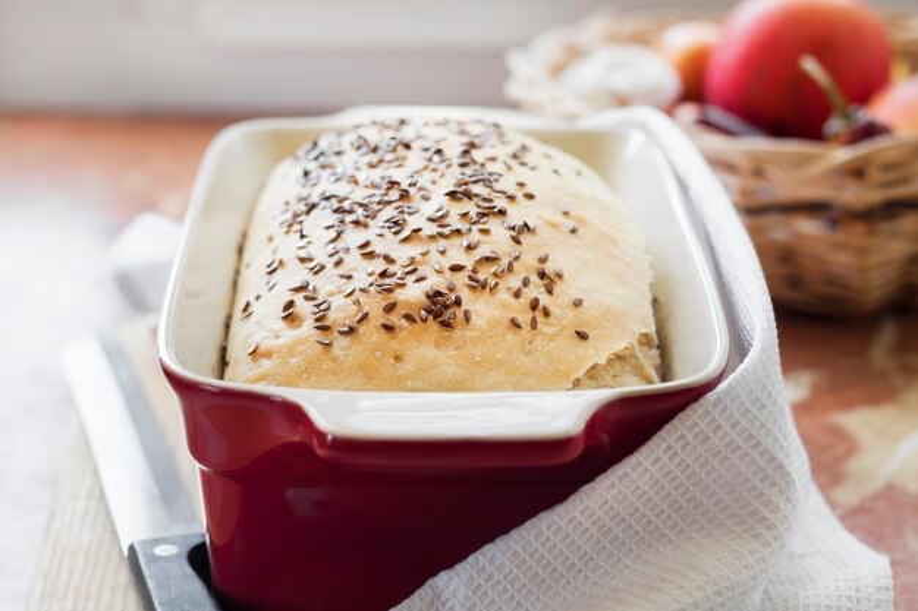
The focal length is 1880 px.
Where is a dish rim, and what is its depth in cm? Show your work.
Position in the image: (549, 396)
Opposite edges: (170, 282), (725, 317)
Span in pixels = sqrt((725 - 170)**2 + (317 - 282)**2) = 556 px
Actual span ~ 13.5 cm
Depth = focal length * actual span / span in pixels = 1880 * 13.5 / 556 = 45.6 cm
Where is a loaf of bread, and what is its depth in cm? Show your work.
Position in the image: (439, 268)
Opposite edges: (242, 260), (650, 277)
Span in pixels = sqrt((650 - 242)**2 + (277 - 260)**2) = 408 px
Actual span ~ 10.9 cm
Depth = focal length * actual span / span in pixels = 1880 * 10.9 / 408 = 50.2 cm
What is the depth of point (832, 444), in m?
0.61
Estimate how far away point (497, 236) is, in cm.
50.6
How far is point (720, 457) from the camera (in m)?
0.45
